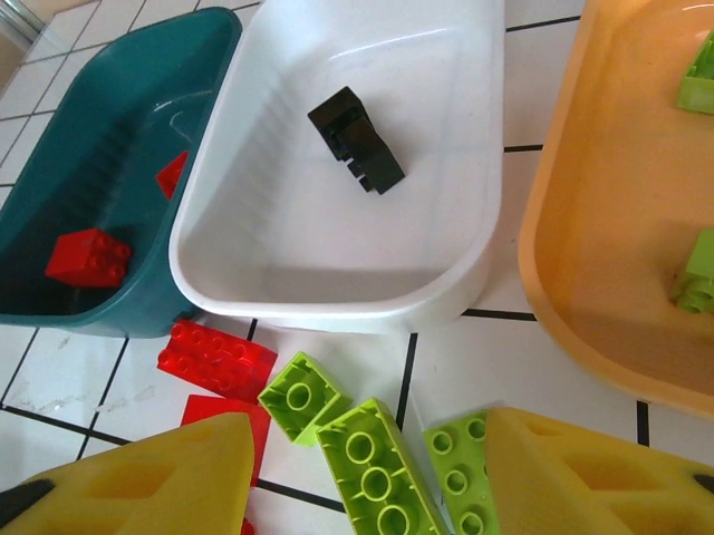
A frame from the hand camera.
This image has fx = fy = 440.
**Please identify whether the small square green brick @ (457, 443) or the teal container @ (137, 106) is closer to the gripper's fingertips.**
the small square green brick

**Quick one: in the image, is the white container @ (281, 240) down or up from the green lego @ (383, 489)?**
up

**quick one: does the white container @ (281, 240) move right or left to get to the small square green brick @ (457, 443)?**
right

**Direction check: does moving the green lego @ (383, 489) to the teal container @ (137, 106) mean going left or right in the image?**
left

